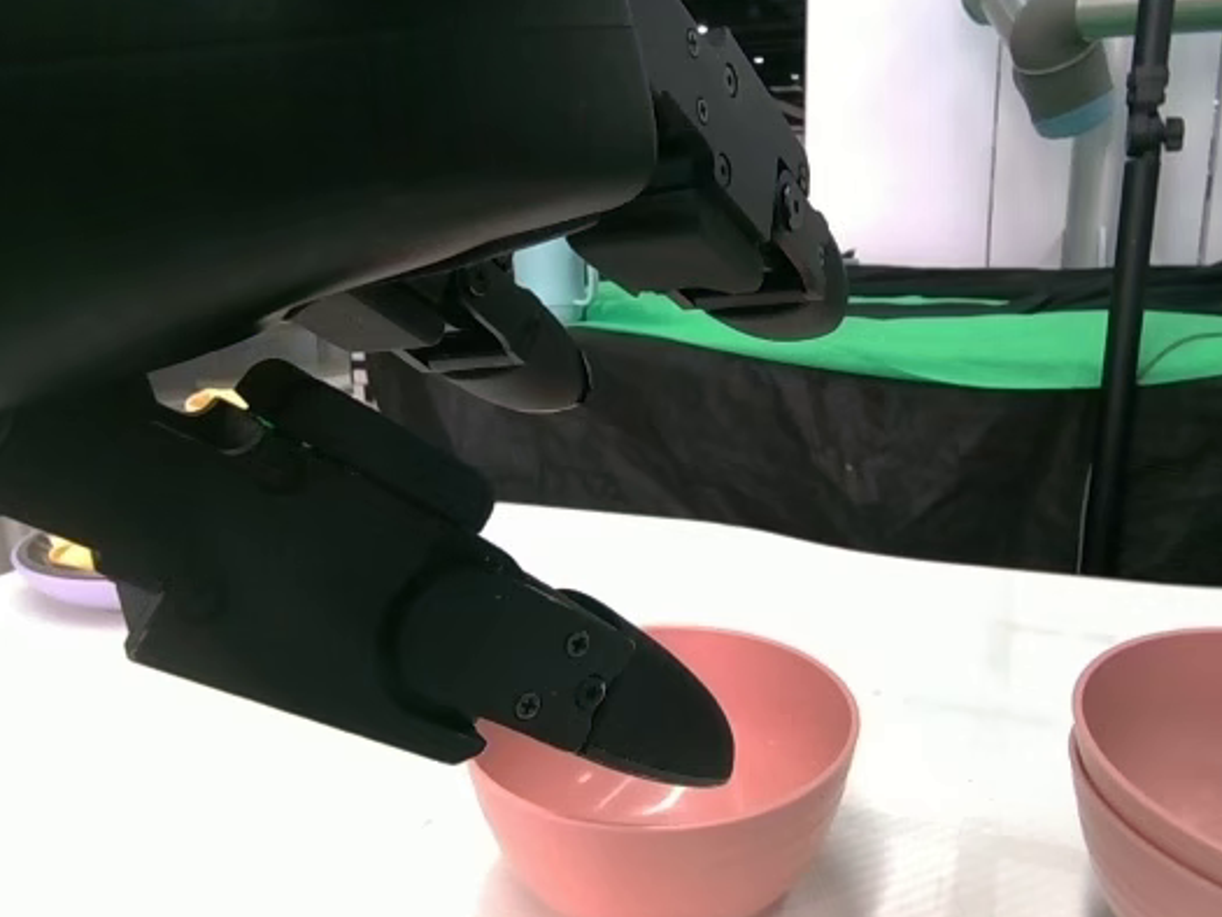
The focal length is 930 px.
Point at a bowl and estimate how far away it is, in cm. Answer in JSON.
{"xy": [627, 855], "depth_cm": 21.2}
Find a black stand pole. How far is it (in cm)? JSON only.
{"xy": [1151, 133], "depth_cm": 67.2}
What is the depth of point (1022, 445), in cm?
76.8
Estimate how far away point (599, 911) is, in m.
0.224
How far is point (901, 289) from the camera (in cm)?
125.9
